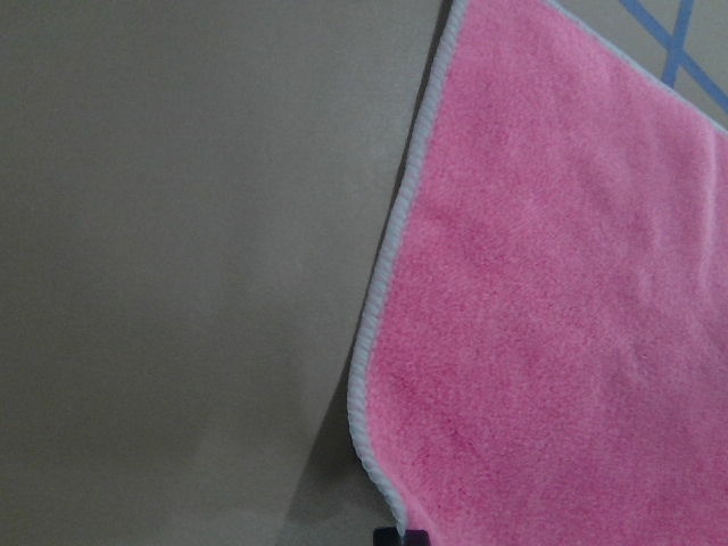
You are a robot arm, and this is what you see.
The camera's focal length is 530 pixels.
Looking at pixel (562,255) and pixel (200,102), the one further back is pixel (562,255).
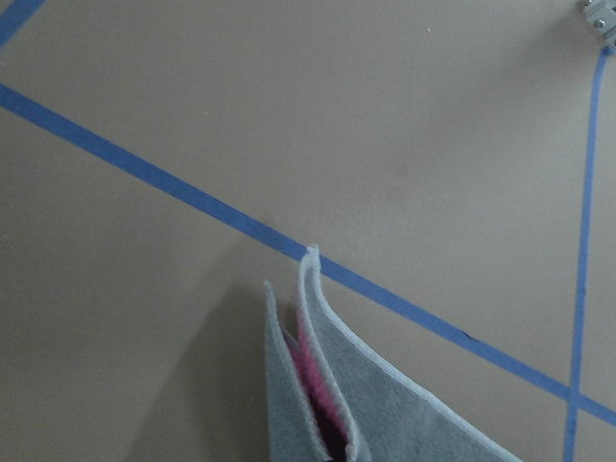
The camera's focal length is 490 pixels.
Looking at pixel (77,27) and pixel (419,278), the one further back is pixel (419,278).
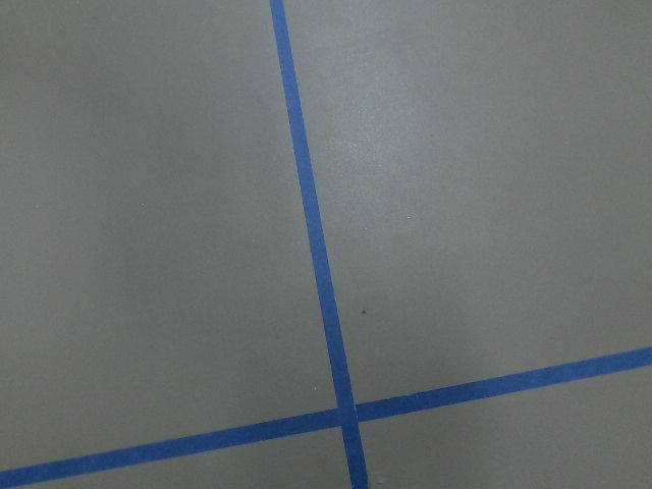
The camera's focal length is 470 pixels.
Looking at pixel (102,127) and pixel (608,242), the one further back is pixel (102,127).
